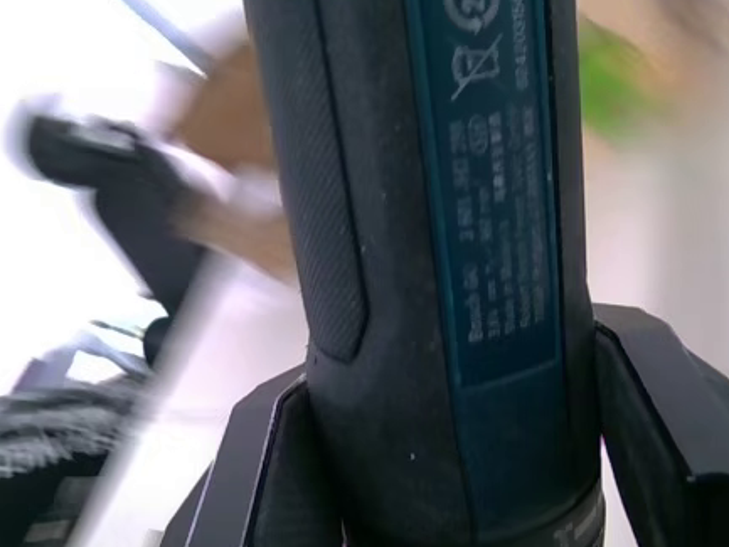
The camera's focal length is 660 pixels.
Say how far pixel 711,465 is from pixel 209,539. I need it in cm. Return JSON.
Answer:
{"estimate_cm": 5}
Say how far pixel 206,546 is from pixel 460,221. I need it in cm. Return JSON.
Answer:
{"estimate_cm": 4}
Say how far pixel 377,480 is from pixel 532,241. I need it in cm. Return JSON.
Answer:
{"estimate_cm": 3}
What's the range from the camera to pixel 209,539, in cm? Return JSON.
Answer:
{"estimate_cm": 6}
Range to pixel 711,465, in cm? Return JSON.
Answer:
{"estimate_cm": 6}
